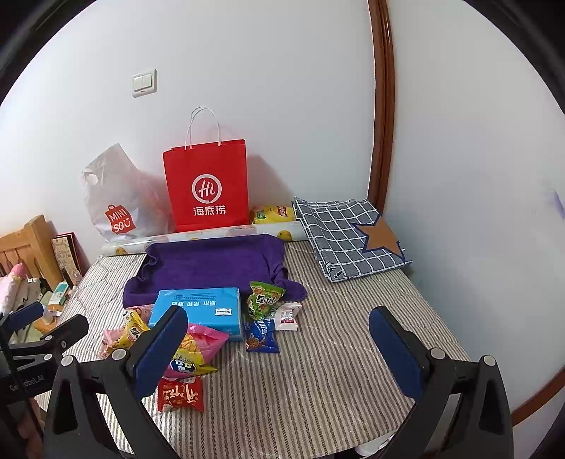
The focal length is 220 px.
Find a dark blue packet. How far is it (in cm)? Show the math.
Location: (261, 335)
Edge pixels: (246, 337), (275, 336)
Size in the image = √((275 - 246)² + (337 - 336)²) = 29 px
Physical size ≈ 4.7 cm
Distance = focal length × physical size / size in the image = 220 × 4.7 / 29 = 35.7 cm
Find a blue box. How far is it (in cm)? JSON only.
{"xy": [198, 311], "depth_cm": 32.0}
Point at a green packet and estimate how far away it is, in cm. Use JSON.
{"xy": [263, 300], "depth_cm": 37.2}
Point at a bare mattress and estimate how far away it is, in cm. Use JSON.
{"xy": [335, 371], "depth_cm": 29.1}
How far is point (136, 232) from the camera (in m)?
0.535
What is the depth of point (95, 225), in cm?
50.5
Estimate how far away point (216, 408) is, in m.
0.233
